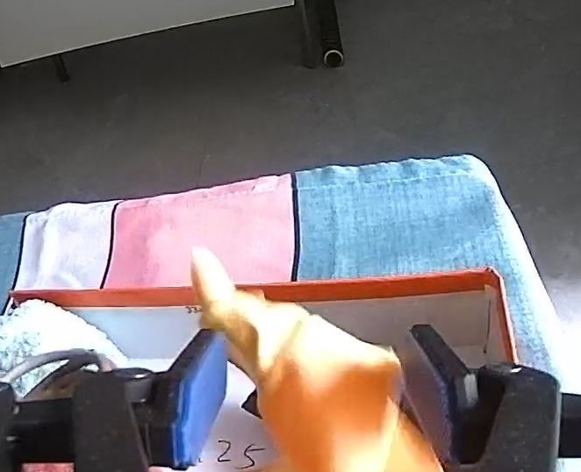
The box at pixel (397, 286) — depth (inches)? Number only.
10.2

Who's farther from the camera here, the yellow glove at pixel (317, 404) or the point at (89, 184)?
point at (89, 184)

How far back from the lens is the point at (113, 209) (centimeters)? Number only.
39.7

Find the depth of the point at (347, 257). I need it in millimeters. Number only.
338

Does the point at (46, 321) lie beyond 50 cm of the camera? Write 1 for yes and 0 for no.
0

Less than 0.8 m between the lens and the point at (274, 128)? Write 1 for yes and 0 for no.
0

